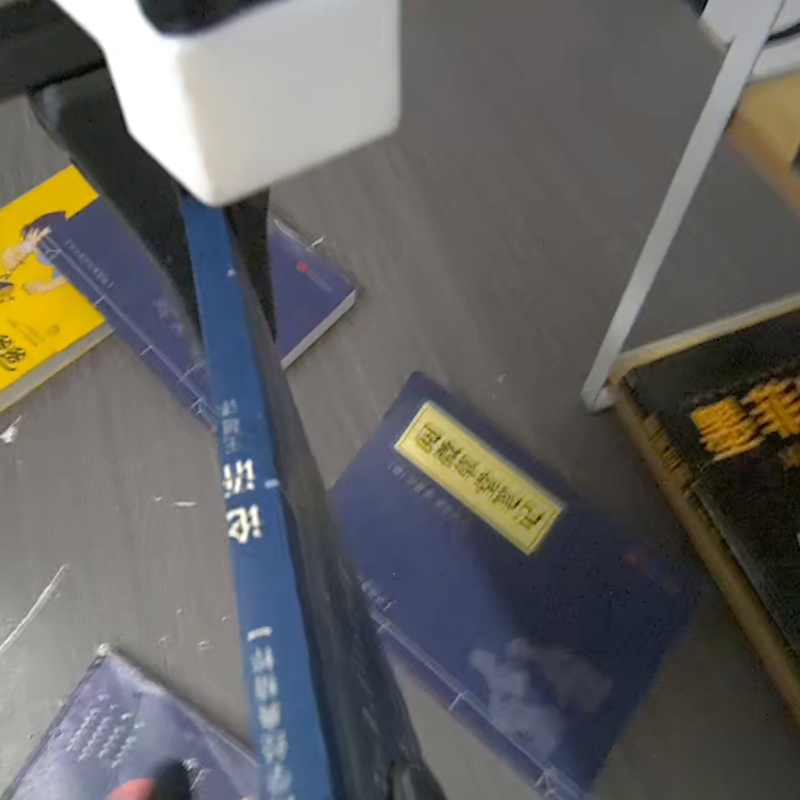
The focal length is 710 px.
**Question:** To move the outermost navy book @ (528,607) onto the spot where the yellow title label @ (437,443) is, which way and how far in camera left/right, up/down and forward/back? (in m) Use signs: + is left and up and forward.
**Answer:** [0.042, 0.079, 0.033]

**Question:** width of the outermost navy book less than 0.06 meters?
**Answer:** no

